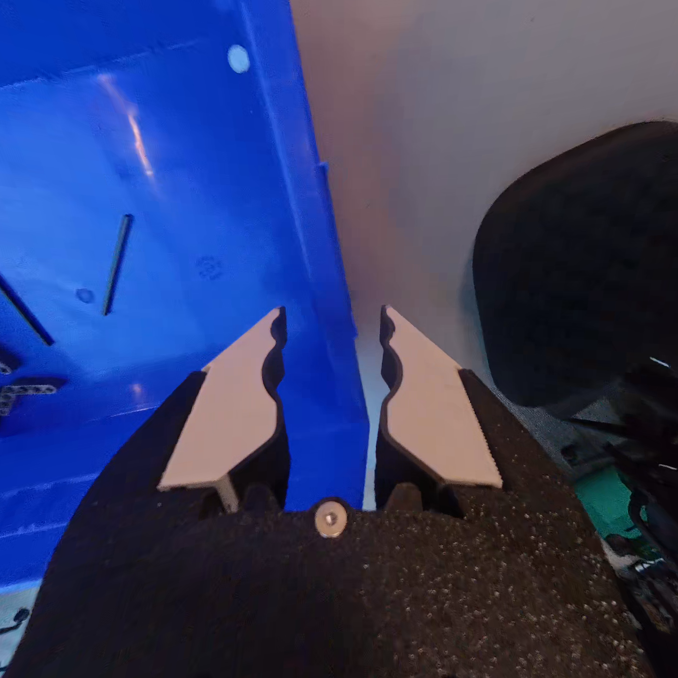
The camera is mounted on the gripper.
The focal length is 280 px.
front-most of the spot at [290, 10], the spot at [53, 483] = spot at [290, 10]
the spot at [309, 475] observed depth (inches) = 6
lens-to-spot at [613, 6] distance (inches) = 5
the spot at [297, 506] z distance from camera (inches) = 6
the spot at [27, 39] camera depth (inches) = 4
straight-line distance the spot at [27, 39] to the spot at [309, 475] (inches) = 9
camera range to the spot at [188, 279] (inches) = 7
